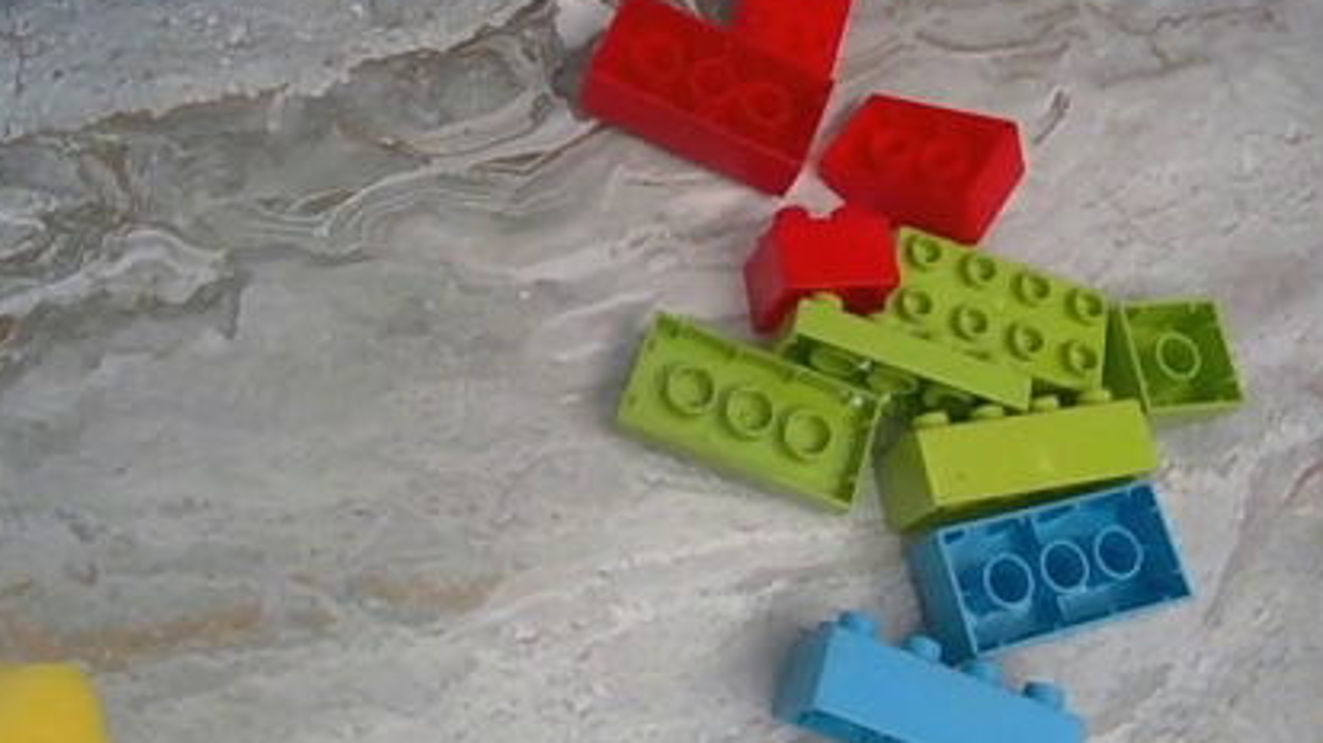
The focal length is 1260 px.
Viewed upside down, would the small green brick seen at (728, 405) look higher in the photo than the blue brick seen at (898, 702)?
no
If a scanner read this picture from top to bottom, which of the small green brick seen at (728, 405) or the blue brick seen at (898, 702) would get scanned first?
the small green brick
